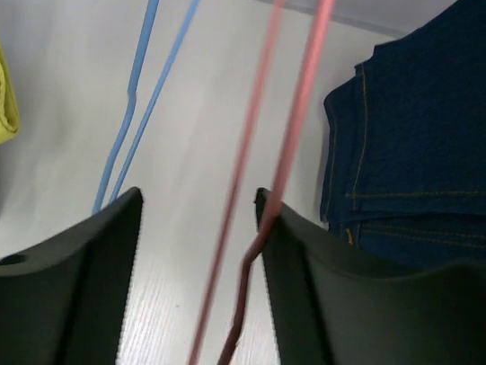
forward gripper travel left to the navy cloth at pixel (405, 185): 73 millimeters
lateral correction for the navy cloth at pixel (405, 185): right
